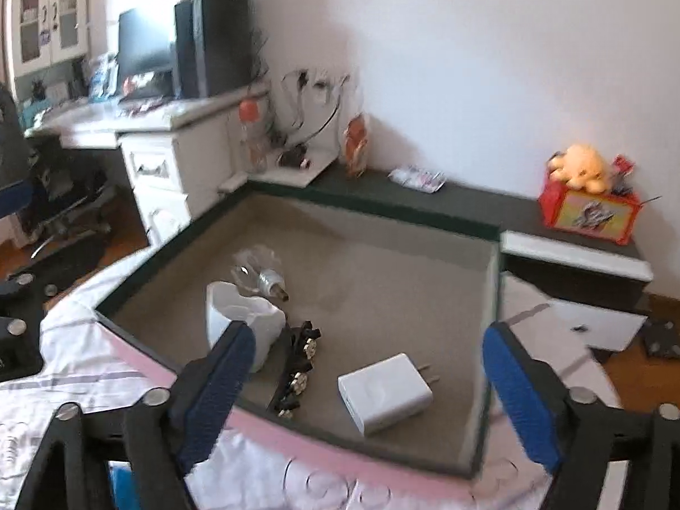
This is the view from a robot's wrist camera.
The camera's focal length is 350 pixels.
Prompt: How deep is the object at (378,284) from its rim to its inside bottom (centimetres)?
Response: roughly 5.0 cm

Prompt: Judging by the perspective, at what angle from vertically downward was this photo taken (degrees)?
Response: roughly 52 deg

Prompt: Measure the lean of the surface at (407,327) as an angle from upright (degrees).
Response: roughly 88 deg

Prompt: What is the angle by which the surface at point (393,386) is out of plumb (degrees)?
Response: roughly 89 deg

